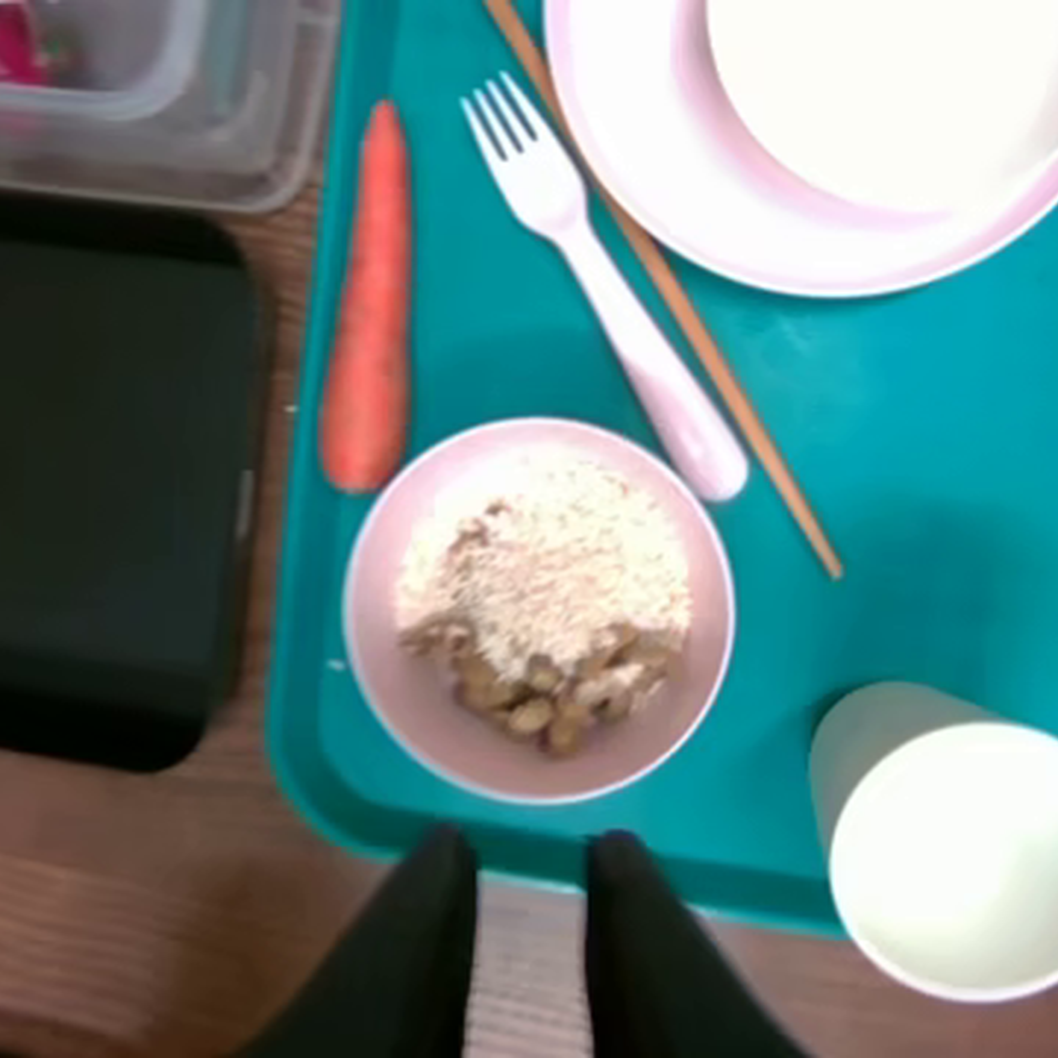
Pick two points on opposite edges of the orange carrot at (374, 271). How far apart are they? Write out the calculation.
Real span: about 13.2 cm
Edges: (359, 490), (387, 100)
Span in pixels = sqrt((387 - 359)^2 + (490 - 100)^2) = 391 px
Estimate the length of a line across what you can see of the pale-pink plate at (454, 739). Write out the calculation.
Real span: about 12.1 cm
Edges: (539, 418), (539, 803)
Span in pixels = 803 - 418 = 385 px
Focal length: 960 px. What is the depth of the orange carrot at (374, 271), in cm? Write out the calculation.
Distance = focal length * real span / span in pixels = 960 * 13.2 / 391 = 32.4 cm
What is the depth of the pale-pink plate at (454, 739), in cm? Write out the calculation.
Distance = focal length * real span / span in pixels = 960 * 12.1 / 385 = 30.2 cm
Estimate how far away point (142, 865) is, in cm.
36.9
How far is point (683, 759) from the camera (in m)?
0.340
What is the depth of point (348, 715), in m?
0.351
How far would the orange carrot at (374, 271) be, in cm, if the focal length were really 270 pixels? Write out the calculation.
Distance = focal length * real span / span in pixels = 270 * 13.2 / 391 = 9.1 cm
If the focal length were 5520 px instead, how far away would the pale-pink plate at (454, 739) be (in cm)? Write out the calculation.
Distance = focal length * real span / span in pixels = 5520 * 12.1 / 385 = 173.5 cm
